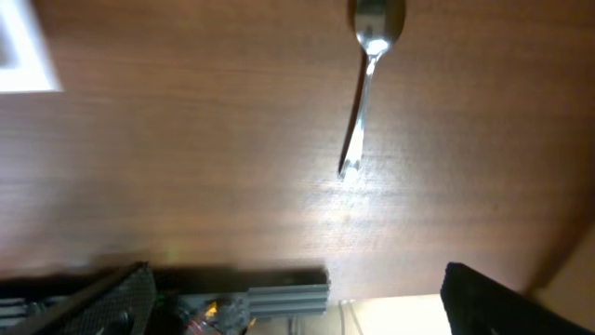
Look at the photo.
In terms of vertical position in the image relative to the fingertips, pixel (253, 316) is further down.
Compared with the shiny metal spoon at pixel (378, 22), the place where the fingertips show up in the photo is lower.
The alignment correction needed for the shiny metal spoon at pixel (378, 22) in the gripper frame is 65 millimeters to the right and 76 millimeters up.
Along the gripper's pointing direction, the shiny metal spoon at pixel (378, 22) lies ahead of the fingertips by 192 millimeters.
